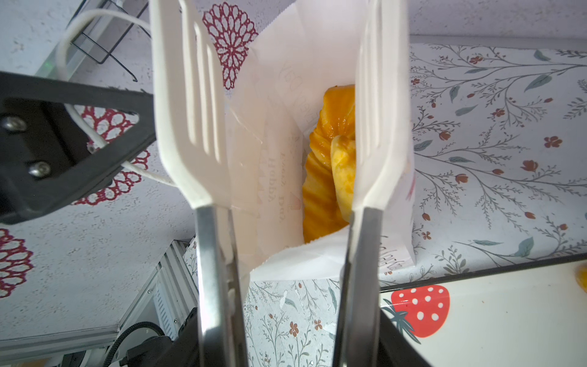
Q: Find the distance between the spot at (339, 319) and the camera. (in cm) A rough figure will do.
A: 6 cm
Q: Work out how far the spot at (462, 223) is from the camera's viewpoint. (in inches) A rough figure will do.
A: 11 in
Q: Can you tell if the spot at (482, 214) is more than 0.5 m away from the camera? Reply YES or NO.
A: NO
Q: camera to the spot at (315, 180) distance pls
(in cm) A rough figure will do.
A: 26 cm
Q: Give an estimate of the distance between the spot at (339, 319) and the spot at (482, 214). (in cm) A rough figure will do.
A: 34 cm
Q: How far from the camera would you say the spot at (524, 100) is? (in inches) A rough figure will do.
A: 12 in
